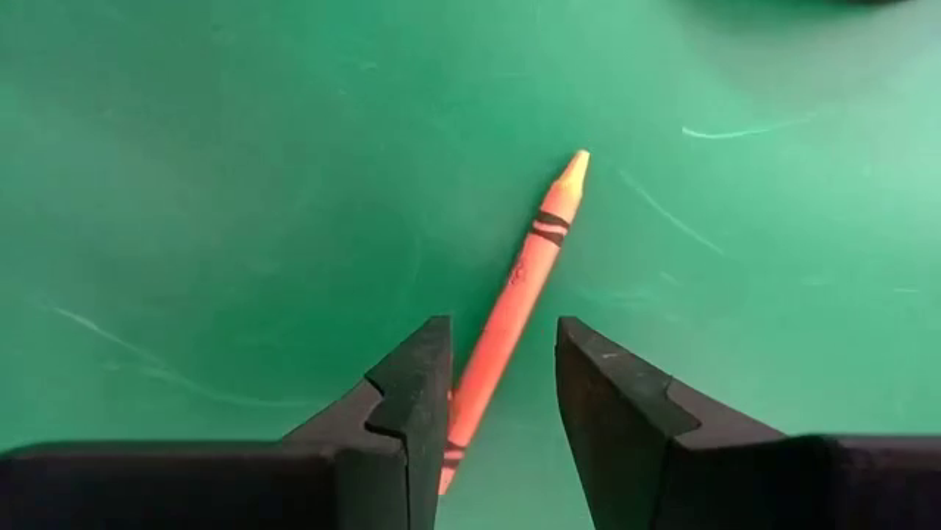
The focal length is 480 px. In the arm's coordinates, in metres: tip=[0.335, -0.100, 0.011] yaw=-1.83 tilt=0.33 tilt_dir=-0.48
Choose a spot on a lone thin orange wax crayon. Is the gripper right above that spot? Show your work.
Lone thin orange wax crayon: pixel (515, 301)
Going straight down, the gripper lands at: (507, 333)
Gap right in the image ≈ 0.002 m
Gap up in the image ≈ 0.009 m
Image right, in the arm's axes = (cos(yaw), sin(yaw)) = (cos(-1.83), sin(-1.83)) = (-0.256, -0.967)
Image up, in the arm's axes = (-sin(yaw), cos(yaw)) = (0.967, -0.256)
Move = gap right × image right + gap up × image up = 0.002 × (-0.256, -0.967) + 0.009 × (0.967, -0.256) = (0.008, -0.004) m
Goal = tip + move = (0.335, -0.100) + (0.008, -0.004) = (0.343, -0.104) m
Distance to move = √(0.008² + (-0.004)²) = 0.009 m
Lined up (within 0.02 m)? 0.009 < 0.02, so yes
